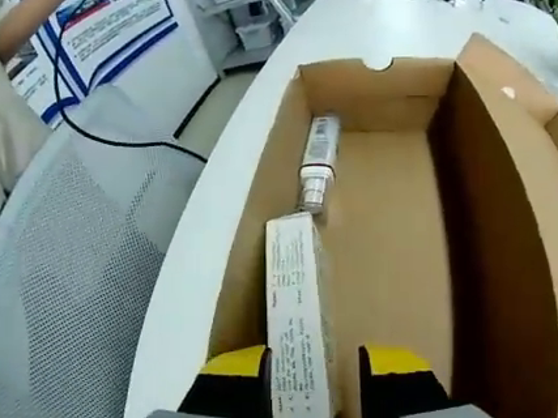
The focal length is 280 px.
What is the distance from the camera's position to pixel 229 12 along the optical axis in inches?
85.49

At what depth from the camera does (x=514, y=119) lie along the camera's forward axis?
6.04 inches

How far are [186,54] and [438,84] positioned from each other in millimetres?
2160

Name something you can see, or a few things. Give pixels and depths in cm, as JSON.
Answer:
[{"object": "slim white carton", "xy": [297, 318], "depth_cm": 12.7}, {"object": "shoe box", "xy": [418, 272], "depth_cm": 17.9}]

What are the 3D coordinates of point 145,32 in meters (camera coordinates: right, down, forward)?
(-0.934, -1.193, 1.414)

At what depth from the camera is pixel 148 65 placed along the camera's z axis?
1.528m

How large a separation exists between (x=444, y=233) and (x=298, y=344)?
14.9cm

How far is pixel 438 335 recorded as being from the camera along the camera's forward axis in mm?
148

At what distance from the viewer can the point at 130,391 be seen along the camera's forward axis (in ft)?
0.607

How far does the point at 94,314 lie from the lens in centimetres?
21.5

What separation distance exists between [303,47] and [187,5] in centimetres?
195.1

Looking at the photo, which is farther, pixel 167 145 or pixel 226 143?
pixel 226 143

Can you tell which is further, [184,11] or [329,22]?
[184,11]

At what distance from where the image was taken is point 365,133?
0.279 metres

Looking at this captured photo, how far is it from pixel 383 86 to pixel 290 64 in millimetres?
271

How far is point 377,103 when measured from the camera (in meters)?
0.250

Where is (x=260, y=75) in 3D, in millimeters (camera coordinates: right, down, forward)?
(-38, -238, 450)

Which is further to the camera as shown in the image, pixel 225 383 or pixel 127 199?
pixel 127 199
